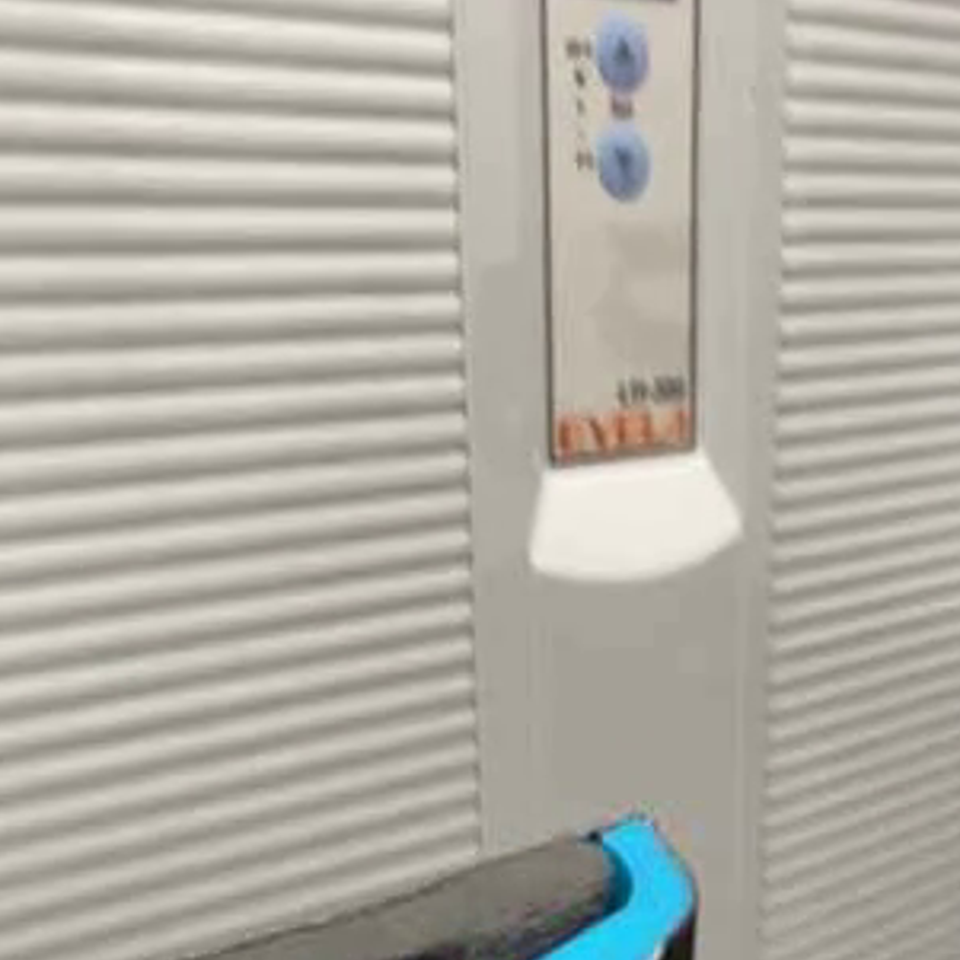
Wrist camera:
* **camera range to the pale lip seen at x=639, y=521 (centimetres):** 28
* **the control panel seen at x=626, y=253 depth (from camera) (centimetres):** 27
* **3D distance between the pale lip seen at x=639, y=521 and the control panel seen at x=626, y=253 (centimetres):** 5
